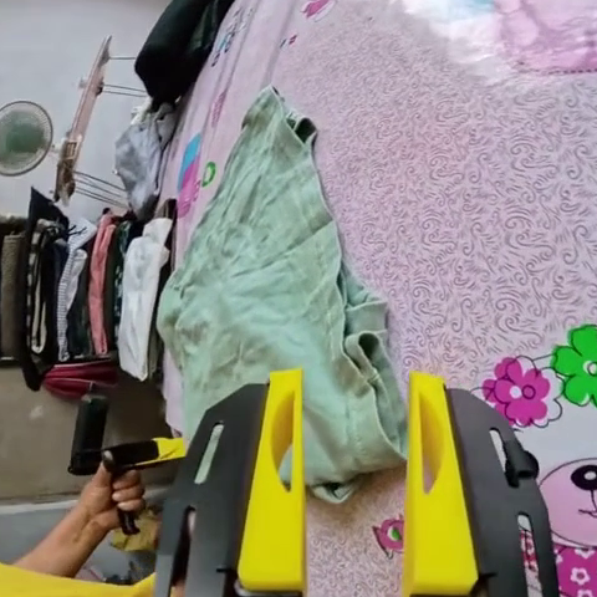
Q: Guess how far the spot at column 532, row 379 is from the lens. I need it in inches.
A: That's 6.1 in.
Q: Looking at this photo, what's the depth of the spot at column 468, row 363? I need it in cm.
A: Looks like 18.9 cm.
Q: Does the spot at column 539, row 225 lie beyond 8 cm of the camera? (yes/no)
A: Yes.
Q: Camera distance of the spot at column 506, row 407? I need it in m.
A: Roughly 0.163 m.
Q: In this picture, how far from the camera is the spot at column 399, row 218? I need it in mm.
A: I'd estimate 253 mm.
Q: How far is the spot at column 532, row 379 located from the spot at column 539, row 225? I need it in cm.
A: About 8.5 cm apart.
